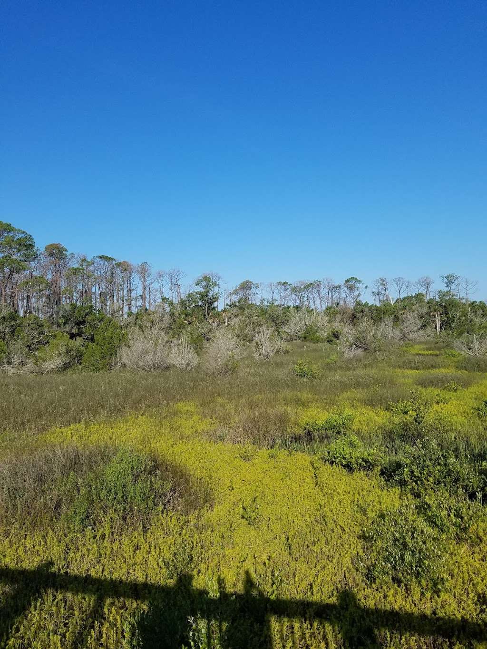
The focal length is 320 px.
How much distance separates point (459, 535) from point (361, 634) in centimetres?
177

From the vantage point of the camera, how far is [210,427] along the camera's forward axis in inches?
307

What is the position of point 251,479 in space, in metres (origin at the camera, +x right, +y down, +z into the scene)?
(0.12, 2.44, 4.99)

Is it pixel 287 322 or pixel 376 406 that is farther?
pixel 287 322

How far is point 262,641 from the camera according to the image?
7.63ft

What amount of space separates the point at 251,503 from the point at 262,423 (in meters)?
3.68

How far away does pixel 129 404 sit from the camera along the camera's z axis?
9695mm

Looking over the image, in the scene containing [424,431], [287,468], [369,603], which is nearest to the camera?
[369,603]

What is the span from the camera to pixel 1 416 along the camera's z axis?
8.16m

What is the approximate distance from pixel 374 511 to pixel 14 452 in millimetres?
5917

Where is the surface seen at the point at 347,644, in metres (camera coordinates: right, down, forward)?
(0.76, 2.32, 2.29)

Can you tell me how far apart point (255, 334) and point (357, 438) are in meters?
24.5

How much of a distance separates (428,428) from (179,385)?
28.7 ft

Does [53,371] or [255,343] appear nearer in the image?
[53,371]

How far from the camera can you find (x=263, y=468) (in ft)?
17.7

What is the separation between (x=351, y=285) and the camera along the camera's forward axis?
65.2m

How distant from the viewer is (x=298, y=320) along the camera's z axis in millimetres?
38938

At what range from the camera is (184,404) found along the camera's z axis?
32.3ft

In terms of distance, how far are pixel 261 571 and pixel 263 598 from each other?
30cm

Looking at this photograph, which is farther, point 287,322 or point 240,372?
point 287,322

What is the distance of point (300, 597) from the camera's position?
266cm

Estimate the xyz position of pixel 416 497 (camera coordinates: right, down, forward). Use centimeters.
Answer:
(236, 236, 431)

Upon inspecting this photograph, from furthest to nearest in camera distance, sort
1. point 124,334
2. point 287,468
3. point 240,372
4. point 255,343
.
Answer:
1. point 255,343
2. point 124,334
3. point 240,372
4. point 287,468
